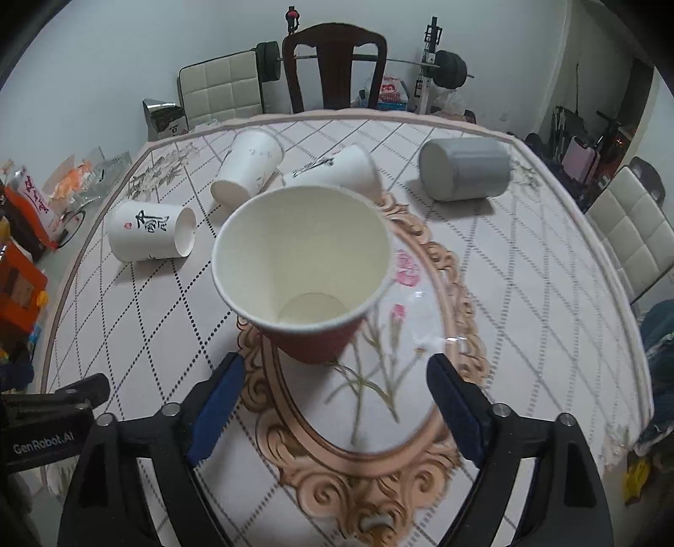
| more distant of the grey cup located at (466, 168) / the dark wooden chair located at (335, 63) | The dark wooden chair |
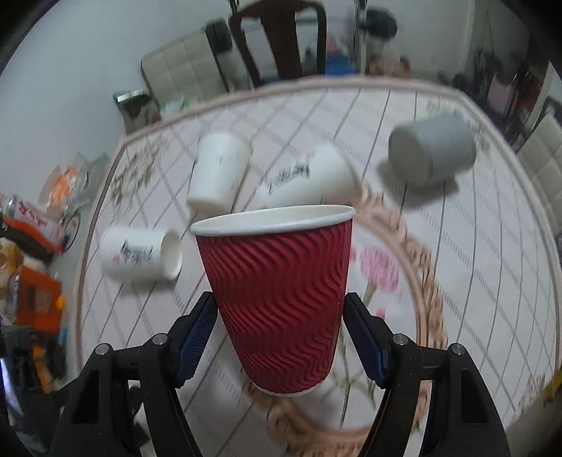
| more distant of the red ribbed paper cup located at (278, 295) / the grey cup located at (432, 151) | The grey cup |
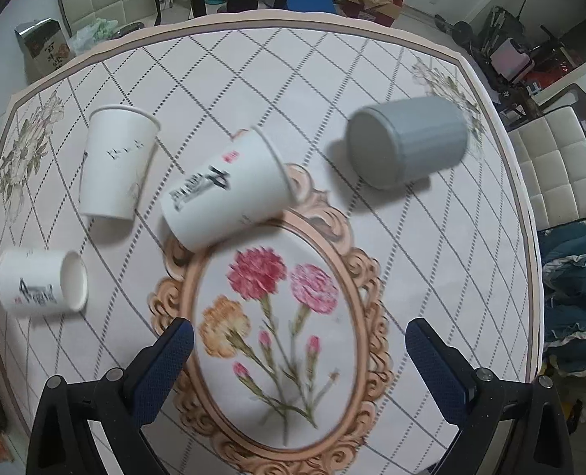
| more distant of the white cup located at (116, 161) / the point at (382, 309) | The point at (382, 309) |
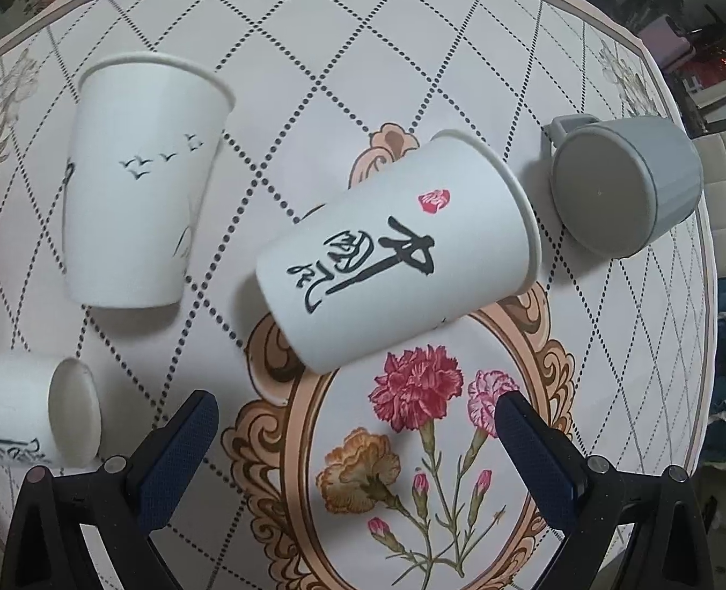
| more distant of the point at (430, 159) / the point at (366, 155) | The point at (366, 155) |
